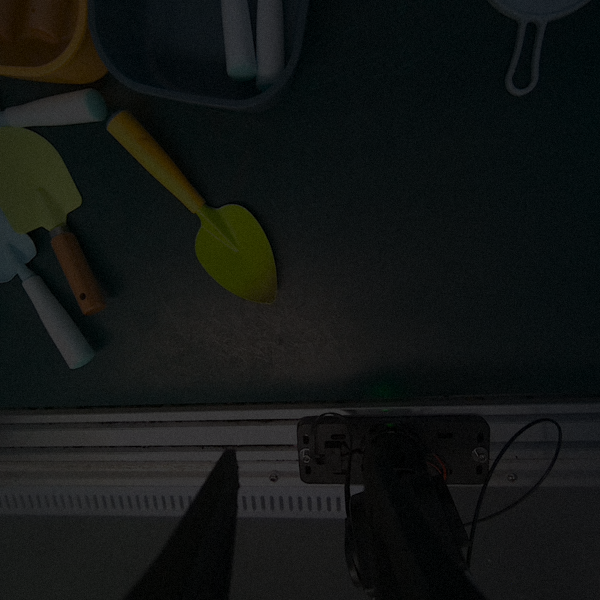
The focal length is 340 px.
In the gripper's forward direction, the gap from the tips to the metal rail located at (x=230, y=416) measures 8 inches.
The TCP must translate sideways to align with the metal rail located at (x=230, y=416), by 3 inches left.
